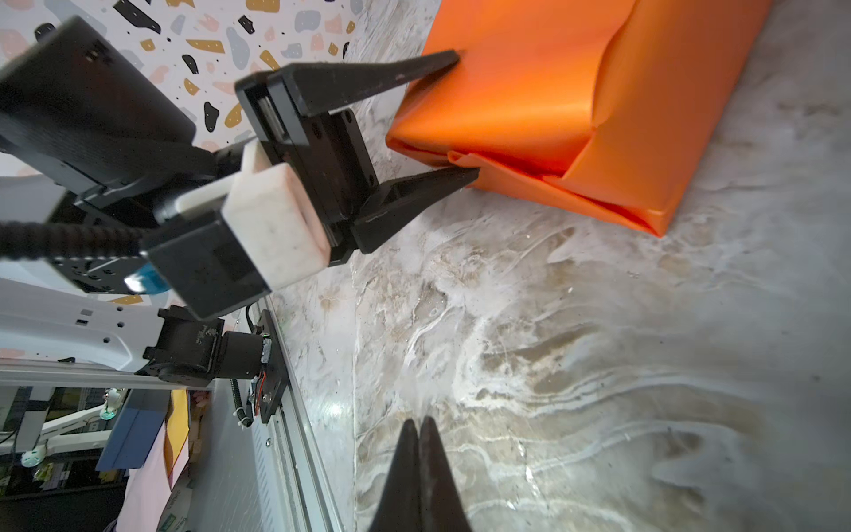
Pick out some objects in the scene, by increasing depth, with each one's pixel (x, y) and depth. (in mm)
1. pink paper sheet: [148, 490]; 620 mm
2. yellow paper sheet: [177, 417]; 650 mm

